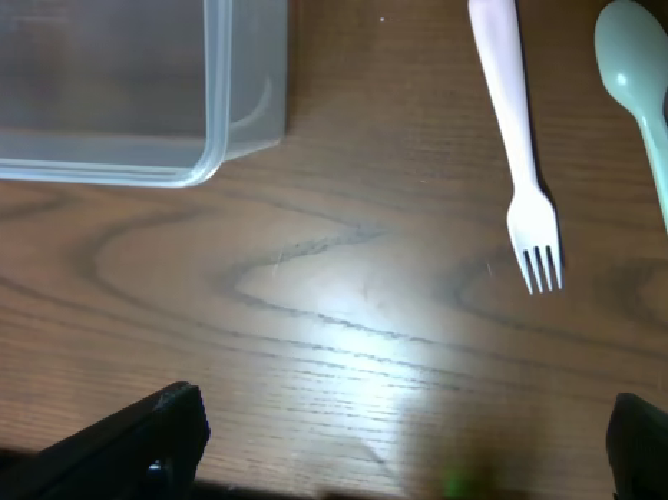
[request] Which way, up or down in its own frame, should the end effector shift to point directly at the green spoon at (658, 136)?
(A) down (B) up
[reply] (B) up
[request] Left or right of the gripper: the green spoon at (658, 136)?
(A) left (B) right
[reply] (B) right
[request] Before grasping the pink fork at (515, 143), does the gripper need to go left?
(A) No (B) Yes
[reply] (A) No
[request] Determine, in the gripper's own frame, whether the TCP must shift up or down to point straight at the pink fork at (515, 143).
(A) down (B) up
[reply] (B) up
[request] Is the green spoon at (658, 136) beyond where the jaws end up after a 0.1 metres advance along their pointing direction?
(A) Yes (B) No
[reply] (A) Yes
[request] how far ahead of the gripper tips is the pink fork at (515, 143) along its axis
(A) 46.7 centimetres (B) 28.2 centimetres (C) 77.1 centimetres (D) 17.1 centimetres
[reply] (D) 17.1 centimetres
